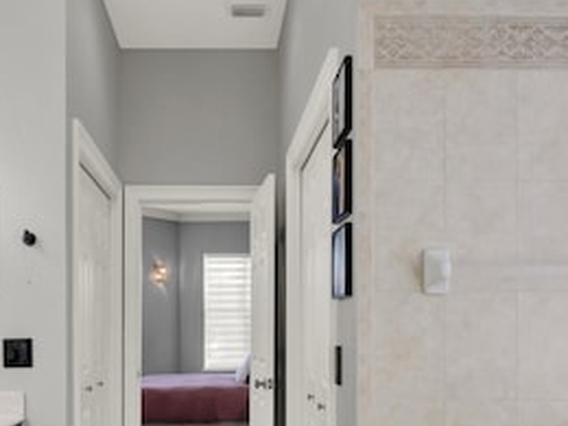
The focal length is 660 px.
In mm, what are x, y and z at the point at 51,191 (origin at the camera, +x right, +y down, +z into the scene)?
(-952, -82, 2678)

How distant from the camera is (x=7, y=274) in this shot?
2.60 metres

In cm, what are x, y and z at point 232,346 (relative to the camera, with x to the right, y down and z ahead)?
(-59, 152, 732)

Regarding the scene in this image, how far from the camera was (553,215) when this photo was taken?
1.98m

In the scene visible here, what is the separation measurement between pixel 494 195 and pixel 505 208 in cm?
5

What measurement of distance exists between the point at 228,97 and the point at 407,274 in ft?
8.36

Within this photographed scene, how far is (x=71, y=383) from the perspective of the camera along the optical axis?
2.61 metres

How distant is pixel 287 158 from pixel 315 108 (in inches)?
32.7

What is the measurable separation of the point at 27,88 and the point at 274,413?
2.06 metres

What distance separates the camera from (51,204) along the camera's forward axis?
2668 mm

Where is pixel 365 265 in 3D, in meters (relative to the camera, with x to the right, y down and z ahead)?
(0.22, 0.16, 1.89)

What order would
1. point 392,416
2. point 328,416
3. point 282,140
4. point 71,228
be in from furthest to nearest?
point 282,140
point 71,228
point 328,416
point 392,416

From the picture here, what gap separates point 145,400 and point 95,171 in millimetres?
2558

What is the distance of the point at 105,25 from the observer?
3748 mm

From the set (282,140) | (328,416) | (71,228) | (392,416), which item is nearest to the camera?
(392,416)

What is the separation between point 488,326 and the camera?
1.90 m

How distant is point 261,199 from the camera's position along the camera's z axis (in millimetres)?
3767

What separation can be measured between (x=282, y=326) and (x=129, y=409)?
40.9 inches

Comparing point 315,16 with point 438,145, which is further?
point 315,16

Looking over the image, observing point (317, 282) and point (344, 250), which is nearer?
point (344, 250)

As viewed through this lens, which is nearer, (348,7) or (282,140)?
(348,7)

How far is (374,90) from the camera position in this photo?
1.99 metres

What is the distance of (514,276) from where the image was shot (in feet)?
6.31
